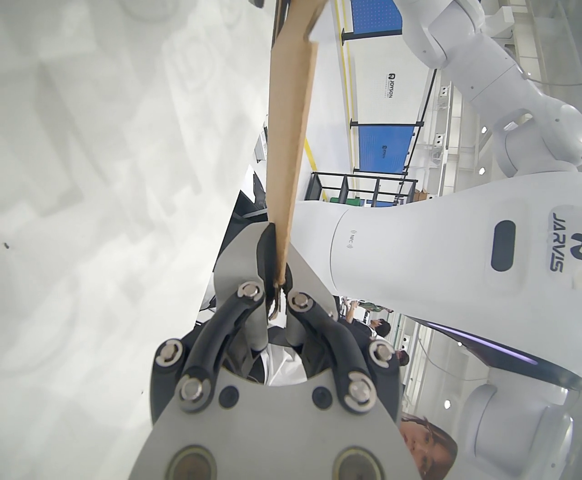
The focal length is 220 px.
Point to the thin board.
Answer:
(291,135)

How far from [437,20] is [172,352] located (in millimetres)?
494

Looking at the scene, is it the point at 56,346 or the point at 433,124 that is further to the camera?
the point at 433,124

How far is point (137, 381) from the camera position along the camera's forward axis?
10.31 inches

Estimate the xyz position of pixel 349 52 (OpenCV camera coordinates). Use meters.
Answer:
(0.936, -2.512, 2.716)

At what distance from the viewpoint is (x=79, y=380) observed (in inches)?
7.68

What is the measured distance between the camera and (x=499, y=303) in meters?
0.254

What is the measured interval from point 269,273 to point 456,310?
1.066 ft

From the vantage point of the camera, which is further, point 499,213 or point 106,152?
point 499,213

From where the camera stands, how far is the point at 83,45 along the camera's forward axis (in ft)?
0.501

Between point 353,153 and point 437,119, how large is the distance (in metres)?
1.772

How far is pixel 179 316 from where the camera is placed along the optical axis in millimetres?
315

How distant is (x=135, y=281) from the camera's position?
241 mm

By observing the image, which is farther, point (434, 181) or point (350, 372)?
point (434, 181)

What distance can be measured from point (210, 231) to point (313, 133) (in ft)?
7.459

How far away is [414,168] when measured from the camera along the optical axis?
4.453 metres

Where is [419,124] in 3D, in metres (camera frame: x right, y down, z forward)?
(2.179, -1.840, 3.232)

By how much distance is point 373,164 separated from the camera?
13.167 feet
